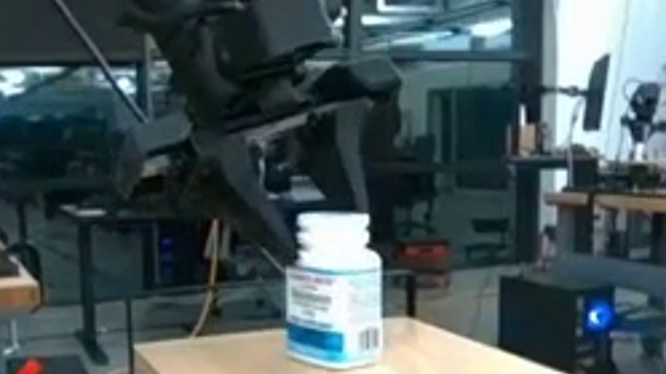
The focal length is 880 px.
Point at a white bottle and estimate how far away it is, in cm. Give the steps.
Location: (335, 276)
Edges: (287, 291), (381, 291)
Apparent span = 381 - 287 = 94 px
Actual span ~ 5.3 cm
Distance = focal length * actual span / apparent span = 880 * 5.3 / 94 = 49.6 cm
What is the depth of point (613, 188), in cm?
323.7
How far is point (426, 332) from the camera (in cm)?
55.4
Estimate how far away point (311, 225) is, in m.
0.472
